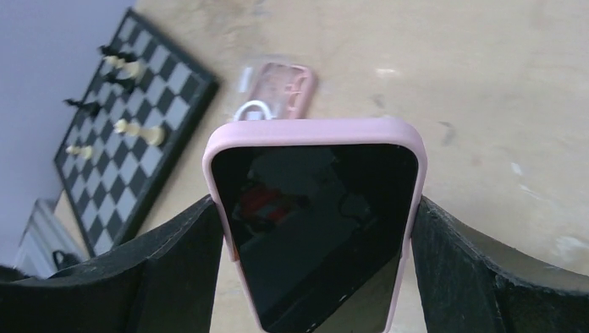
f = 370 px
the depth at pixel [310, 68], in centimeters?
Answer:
I'd say 37.7cm.
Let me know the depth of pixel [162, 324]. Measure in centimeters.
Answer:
About 8.8cm from the camera.
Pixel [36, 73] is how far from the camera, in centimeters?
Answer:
That's 65.9cm.
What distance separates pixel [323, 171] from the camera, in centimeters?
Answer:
Roughly 12.0cm from the viewpoint.
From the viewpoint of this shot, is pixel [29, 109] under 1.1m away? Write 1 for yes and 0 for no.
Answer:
1
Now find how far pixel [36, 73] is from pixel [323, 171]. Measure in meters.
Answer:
0.722m or so.
